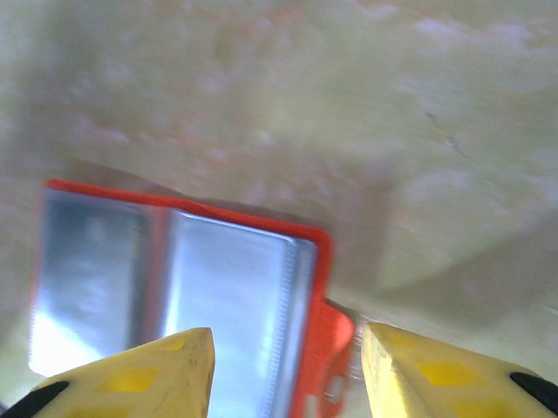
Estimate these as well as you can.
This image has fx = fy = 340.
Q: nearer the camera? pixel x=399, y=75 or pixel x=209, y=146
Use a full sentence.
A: Of pixel x=399, y=75 and pixel x=209, y=146, the camera is closer to pixel x=399, y=75.
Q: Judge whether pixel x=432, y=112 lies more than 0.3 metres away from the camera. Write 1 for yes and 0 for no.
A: 0
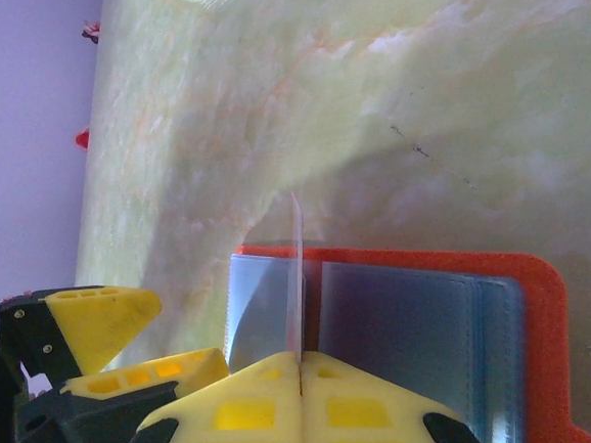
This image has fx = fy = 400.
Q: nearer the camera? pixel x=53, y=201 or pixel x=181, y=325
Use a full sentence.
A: Of pixel x=53, y=201 and pixel x=181, y=325, the camera is closer to pixel x=181, y=325.
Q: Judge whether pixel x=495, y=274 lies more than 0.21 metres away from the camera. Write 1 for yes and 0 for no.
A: 0
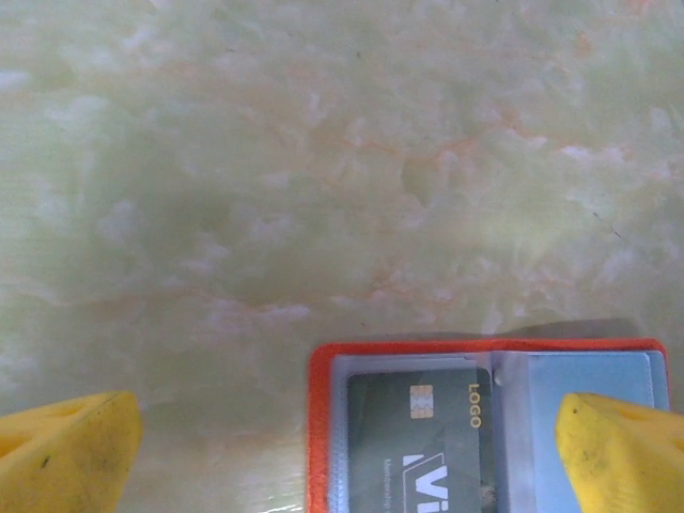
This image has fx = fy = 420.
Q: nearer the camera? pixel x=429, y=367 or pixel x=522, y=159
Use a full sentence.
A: Of pixel x=429, y=367 and pixel x=522, y=159, the camera is closer to pixel x=429, y=367.
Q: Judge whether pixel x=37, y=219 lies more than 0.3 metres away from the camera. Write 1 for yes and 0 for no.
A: 0
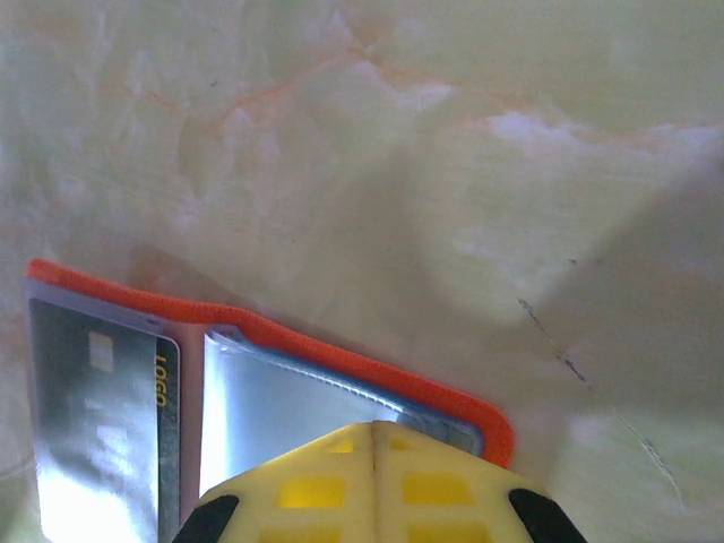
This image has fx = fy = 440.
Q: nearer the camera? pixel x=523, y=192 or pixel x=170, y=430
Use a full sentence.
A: Of pixel x=523, y=192 and pixel x=170, y=430, the camera is closer to pixel x=523, y=192.
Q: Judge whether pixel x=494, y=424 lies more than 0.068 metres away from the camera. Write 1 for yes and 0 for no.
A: 1
